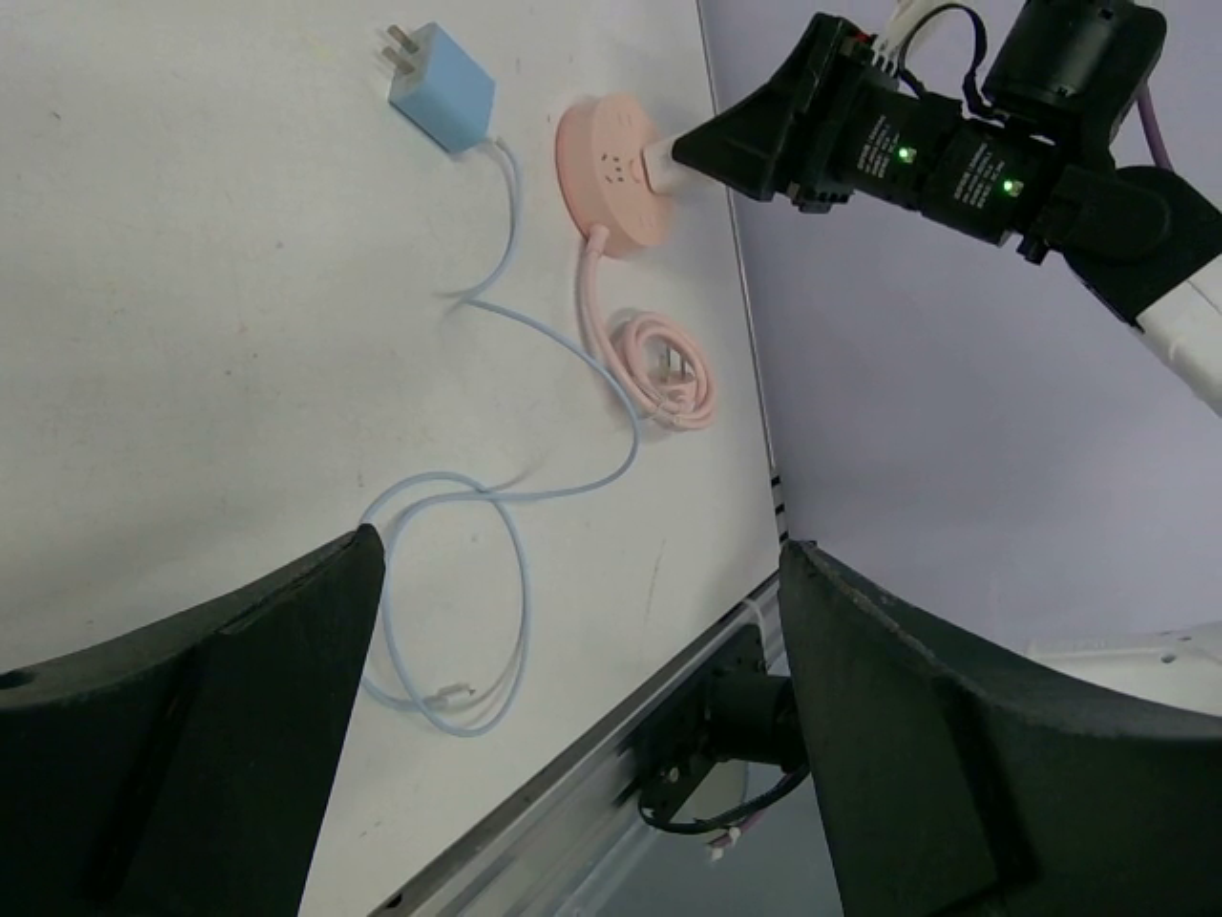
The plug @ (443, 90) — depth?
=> Close to 35.5cm.
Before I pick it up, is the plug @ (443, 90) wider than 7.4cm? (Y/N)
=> N
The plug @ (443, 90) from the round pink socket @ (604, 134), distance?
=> Just about 13.9cm.
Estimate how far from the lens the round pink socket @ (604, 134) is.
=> I'd estimate 46.8cm.
